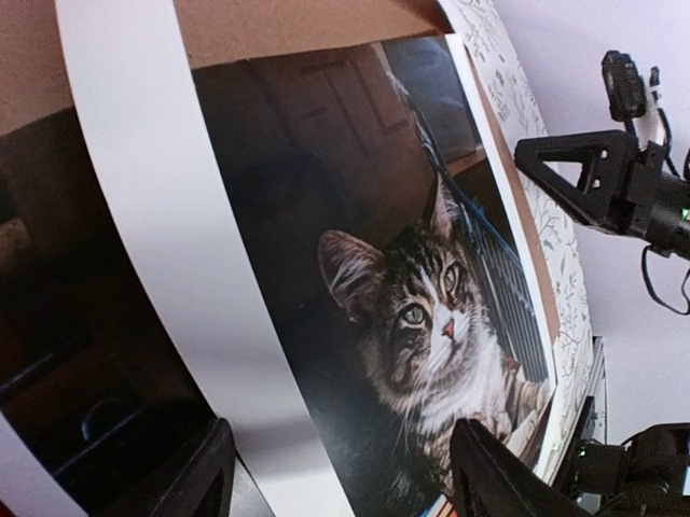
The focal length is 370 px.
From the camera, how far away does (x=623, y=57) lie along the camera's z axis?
0.20m

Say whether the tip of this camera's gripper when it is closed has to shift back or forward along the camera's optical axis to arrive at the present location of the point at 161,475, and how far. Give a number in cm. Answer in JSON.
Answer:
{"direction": "back", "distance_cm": 3.3}

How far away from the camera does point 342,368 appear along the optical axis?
0.422ft

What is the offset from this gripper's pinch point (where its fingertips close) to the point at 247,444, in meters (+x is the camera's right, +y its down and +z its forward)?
(-0.029, 0.007, 0.006)

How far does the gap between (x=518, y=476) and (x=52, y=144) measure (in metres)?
0.14

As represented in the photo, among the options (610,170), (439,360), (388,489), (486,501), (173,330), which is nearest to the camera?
(486,501)

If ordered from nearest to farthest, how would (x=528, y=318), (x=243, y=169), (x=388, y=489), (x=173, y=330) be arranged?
1. (x=173, y=330)
2. (x=243, y=169)
3. (x=388, y=489)
4. (x=528, y=318)

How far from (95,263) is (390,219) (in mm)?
115

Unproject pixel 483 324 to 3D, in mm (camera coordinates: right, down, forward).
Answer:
(82, 41, 199)

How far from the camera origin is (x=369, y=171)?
0.15 meters

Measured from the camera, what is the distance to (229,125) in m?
0.11

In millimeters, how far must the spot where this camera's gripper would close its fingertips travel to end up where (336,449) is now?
35

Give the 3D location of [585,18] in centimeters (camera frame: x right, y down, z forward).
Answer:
(29.2, -28.1, 31.0)

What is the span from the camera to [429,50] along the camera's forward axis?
0.20m

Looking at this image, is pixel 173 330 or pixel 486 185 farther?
pixel 486 185

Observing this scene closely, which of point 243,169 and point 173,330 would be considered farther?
point 243,169

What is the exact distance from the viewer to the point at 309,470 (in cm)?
11.3

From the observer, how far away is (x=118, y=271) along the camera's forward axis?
0.275ft

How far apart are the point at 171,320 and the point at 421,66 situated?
18.8 centimetres

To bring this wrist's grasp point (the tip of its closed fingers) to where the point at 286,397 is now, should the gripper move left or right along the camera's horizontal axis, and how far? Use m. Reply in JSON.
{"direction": "left", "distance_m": 0.018}

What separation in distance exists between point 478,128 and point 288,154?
0.526 feet

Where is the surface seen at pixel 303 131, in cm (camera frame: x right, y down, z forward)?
(-1.4, -4.5, 13.1)

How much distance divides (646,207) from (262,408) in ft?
0.80

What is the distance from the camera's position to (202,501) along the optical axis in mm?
73

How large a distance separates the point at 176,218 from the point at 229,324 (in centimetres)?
3.4

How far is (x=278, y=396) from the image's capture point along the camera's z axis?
0.11 metres
